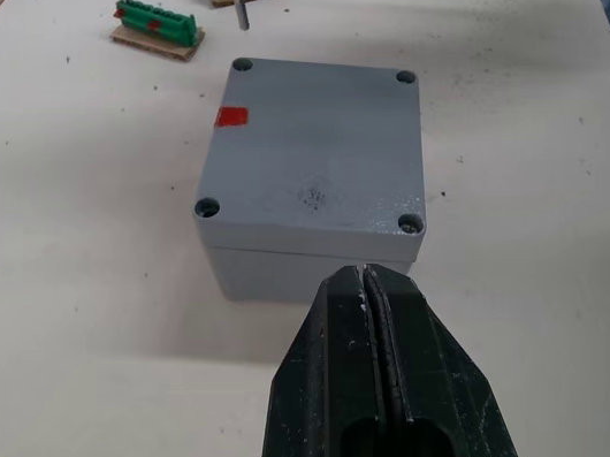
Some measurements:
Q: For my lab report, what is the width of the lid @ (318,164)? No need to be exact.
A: 0.07 m
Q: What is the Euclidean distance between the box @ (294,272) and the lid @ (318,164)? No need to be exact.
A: 0.04 m
